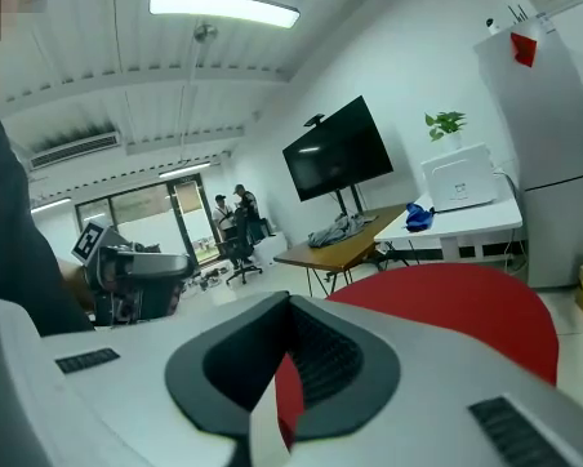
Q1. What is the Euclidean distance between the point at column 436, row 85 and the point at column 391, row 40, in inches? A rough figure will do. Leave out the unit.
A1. 24

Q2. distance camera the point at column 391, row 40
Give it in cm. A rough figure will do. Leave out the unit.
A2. 110

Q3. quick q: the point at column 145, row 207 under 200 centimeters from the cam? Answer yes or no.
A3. no

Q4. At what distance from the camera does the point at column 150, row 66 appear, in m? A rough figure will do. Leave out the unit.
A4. 1.29

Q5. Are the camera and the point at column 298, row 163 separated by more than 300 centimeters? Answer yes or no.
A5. no

